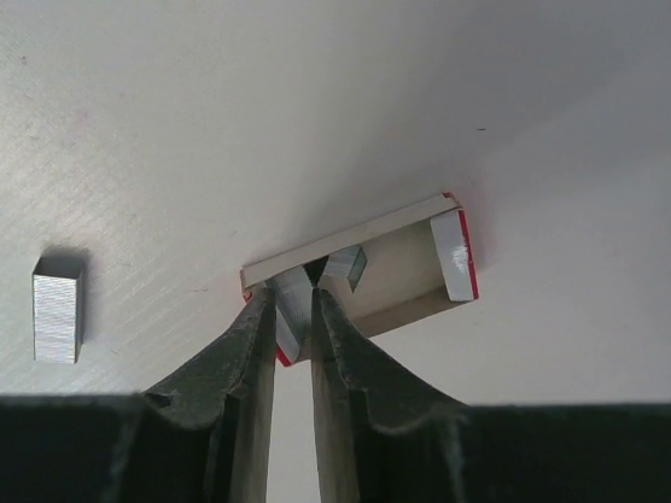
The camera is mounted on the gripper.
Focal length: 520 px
Compute the depth of the point at [634, 129] in camera coordinates. (Unit: meters)

0.156 meters

Compute the depth of the point at [261, 358] in camera coordinates. (Unit: meters)

0.098 meters

Compute the depth of the point at [441, 68] in camera coordinates. (Unit: meters)

0.133 meters

Compute the depth of the point at [268, 27] in camera coordinates. (Unit: meters)

0.118 meters

Compute the depth of the point at [76, 352] in camera coordinates. (Unit: meters)

0.157 meters

Compute the depth of the point at [331, 176] in camera coordinates. (Unit: meters)

0.145 meters

Estimate the camera's range to the point at [554, 51]. (Unit: meters)

0.136 meters

Find the real distance, not the image one, between the point at [261, 358] and the point at [331, 176]. (Unit: meters)

0.064 meters

